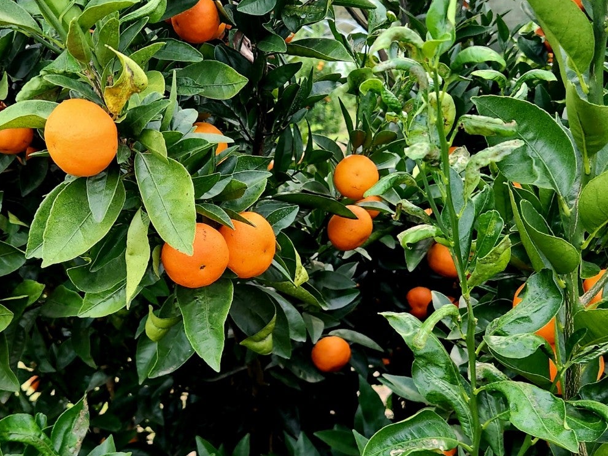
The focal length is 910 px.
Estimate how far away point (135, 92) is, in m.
0.670
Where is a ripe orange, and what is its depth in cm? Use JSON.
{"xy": [80, 137], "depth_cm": 63.3}
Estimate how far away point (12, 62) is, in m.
0.914
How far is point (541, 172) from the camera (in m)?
0.644
